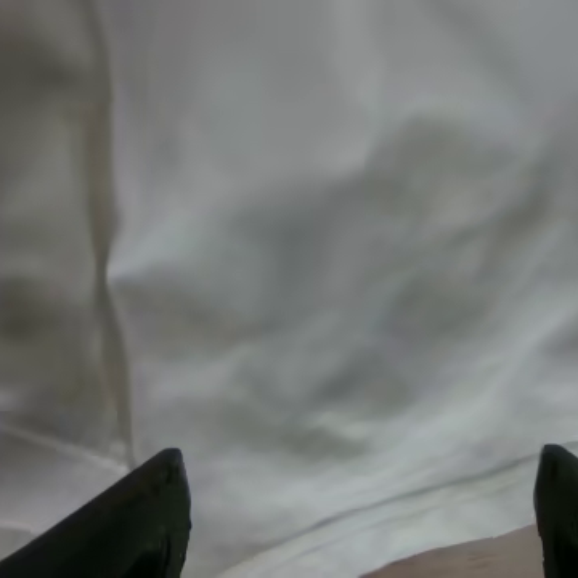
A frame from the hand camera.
- remaining fingertip advance to the white fabric at (352, 243)? Answer in a sentence.
- In the gripper's forward direction, the gap from the tips to the white fabric at (352, 243) measures 5.9 cm.
- Find the gripper displacement, left-right and up-down in the camera view, that aligns it with the white fabric at (352, 243). Answer in a sentence.
- To aim the arm at the white fabric at (352, 243), jog it 0.3 cm to the left and 2.3 cm up.
